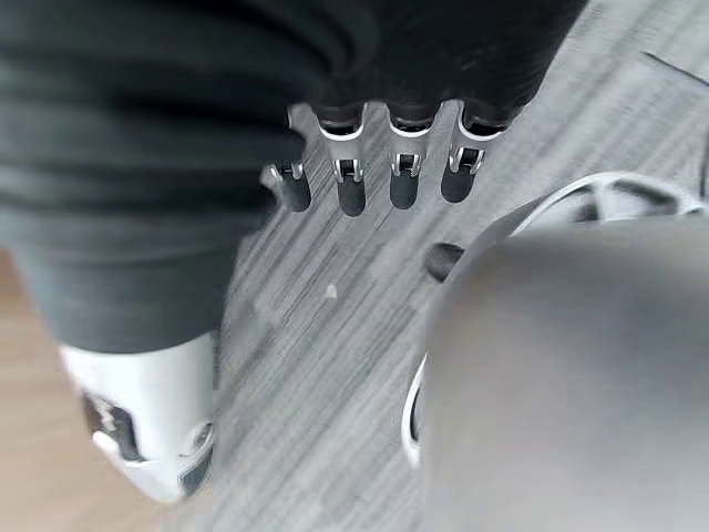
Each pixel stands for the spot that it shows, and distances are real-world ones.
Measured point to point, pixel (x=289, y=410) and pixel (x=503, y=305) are 63.5 centimetres apart.
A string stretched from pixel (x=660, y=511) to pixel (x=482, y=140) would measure 12.6 centimetres.
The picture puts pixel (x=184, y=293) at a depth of 6.0 centimetres.
